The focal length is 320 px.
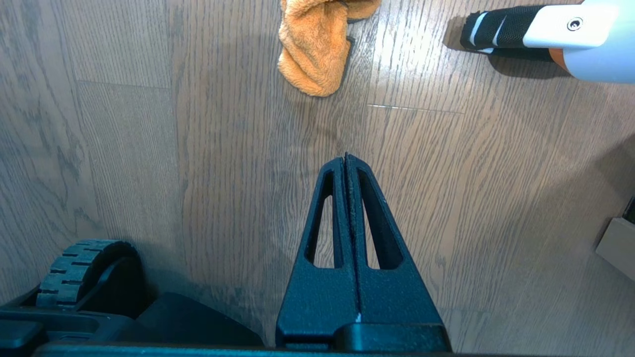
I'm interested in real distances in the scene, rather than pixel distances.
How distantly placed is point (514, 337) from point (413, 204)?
12.58 inches

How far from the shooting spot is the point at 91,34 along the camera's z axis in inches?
15.34

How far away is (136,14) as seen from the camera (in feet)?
1.243

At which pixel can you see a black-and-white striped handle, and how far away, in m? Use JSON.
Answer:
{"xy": [501, 31], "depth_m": 0.290}

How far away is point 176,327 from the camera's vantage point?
43.4cm

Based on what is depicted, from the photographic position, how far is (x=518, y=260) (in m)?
0.473

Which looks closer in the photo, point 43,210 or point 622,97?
point 622,97

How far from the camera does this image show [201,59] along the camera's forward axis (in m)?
0.393

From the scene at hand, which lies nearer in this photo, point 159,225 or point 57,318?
point 57,318

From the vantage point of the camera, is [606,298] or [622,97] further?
[606,298]

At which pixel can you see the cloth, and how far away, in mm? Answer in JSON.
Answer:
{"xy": [315, 47], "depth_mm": 330}

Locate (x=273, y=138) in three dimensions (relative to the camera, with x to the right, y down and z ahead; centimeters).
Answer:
(-5.5, -5.4, 42.3)

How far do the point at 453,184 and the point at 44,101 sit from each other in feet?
1.857

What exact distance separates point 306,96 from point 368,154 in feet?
0.367

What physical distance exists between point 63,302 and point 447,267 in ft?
1.691

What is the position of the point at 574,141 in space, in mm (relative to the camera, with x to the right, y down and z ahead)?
(342, -49, 406)

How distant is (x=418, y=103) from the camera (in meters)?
0.398

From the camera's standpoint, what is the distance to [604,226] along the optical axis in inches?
17.63

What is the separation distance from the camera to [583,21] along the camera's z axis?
246 mm
